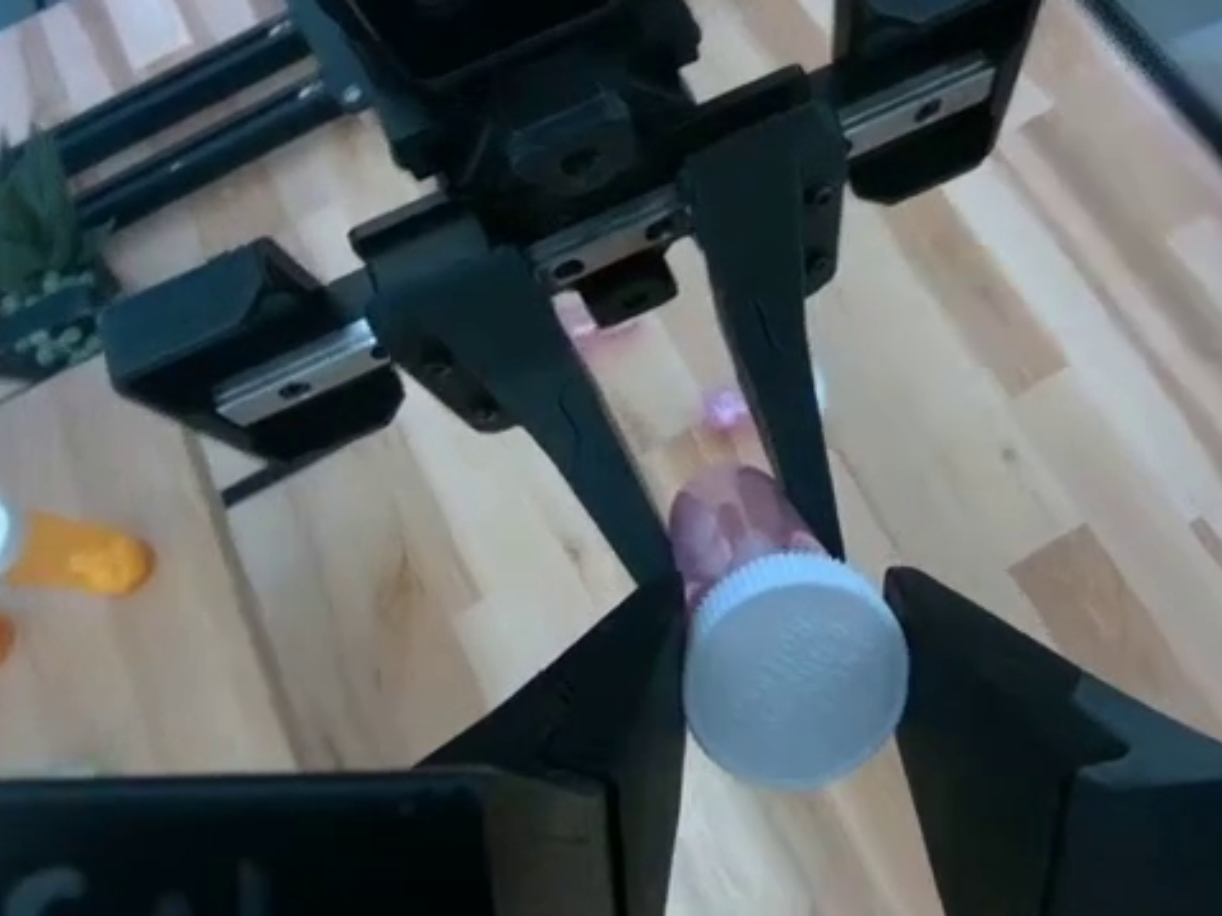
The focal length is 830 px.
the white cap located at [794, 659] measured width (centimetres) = 2.5
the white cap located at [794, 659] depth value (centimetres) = 8.9
